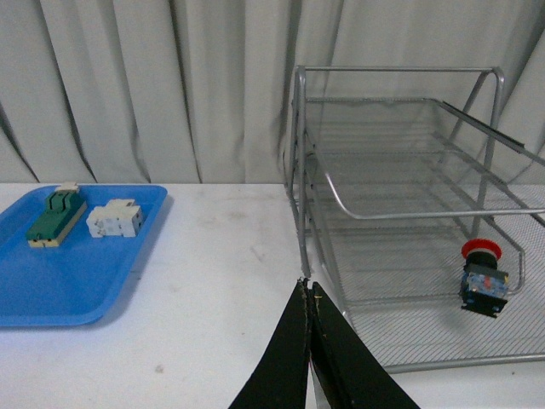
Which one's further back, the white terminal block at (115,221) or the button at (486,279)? The white terminal block.
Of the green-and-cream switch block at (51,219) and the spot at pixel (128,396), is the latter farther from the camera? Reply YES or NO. NO.
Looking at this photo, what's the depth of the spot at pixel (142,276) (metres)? 0.489 metres.
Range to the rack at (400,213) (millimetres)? 328 millimetres.
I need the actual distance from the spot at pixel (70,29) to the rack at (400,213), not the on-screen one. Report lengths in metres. 0.549 metres.
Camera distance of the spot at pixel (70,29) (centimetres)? 51.5 centimetres.
